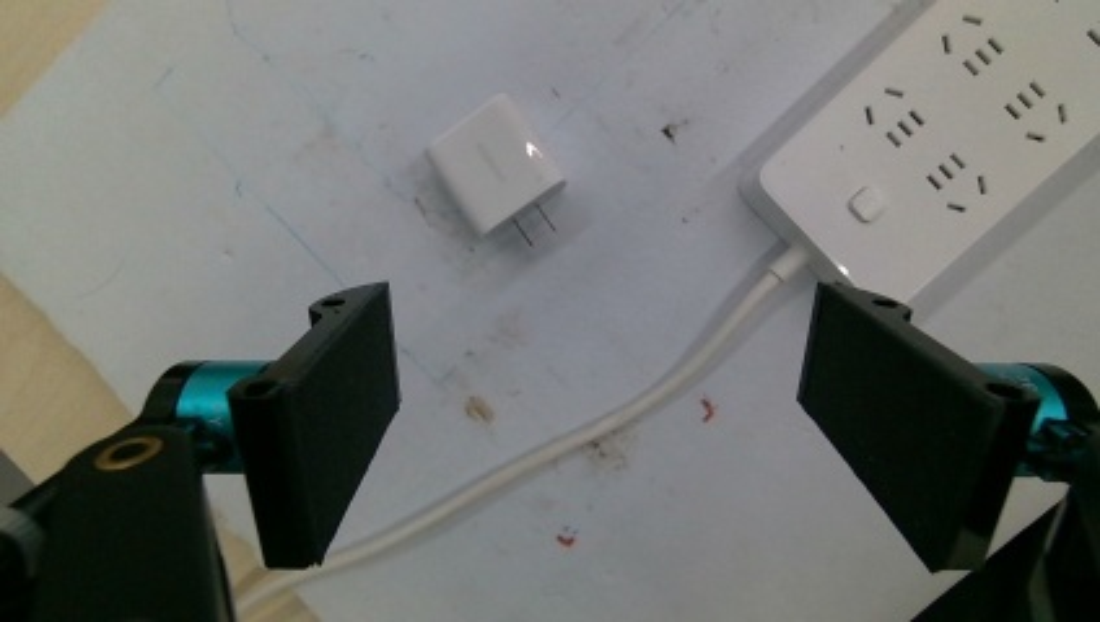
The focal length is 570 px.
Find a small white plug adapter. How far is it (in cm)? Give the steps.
Position in the image: (496, 161)
Edges: (463, 120), (522, 209)
Size in pixels = √((522 − 463)² + (209 − 120)²) = 107 px
Actual size ≈ 4.7 cm
Depth = focal length × actual size / size in pixels = 570 × 4.7 / 107 = 25.0 cm
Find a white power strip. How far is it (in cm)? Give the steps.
Position in the image: (948, 143)
Edges: (884, 50), (1019, 203)
Size in pixels = √((1019 − 884)² + (203 − 50)²) = 204 px
Actual size ≈ 8.6 cm
Depth = focal length × actual size / size in pixels = 570 × 8.6 / 204 = 24.0 cm
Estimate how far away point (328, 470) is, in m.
0.08
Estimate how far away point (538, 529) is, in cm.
28.3
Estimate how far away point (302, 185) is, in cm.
28.1
